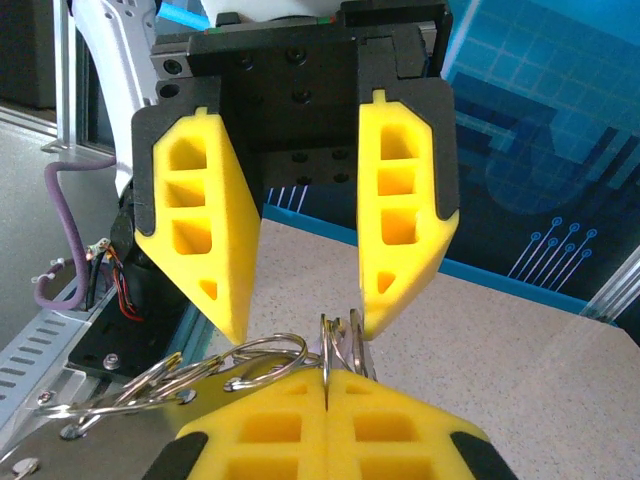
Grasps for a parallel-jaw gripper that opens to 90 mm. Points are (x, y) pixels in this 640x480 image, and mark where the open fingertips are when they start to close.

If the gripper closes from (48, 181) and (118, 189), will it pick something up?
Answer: Yes

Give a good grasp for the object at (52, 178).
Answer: [[71, 182], [106, 186]]

